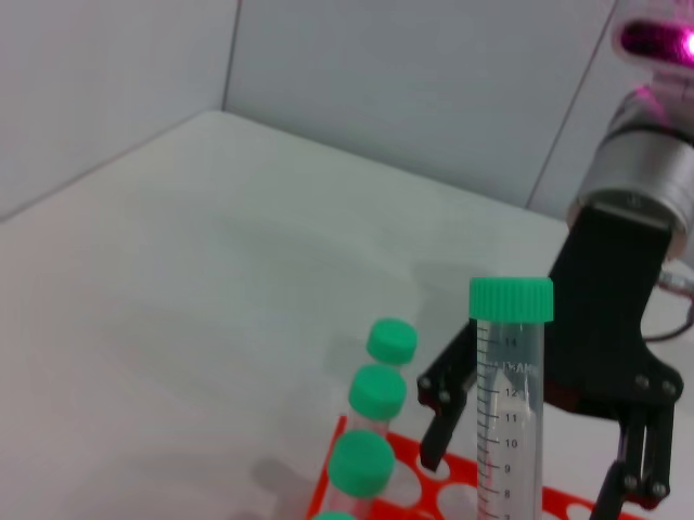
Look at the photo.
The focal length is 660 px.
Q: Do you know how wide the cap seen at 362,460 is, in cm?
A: 2.0 cm
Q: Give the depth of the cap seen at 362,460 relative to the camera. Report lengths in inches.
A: 8.4 in
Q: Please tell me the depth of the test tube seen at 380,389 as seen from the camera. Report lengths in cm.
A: 24.6 cm
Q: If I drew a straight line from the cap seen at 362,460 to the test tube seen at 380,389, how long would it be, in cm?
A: 3.8 cm
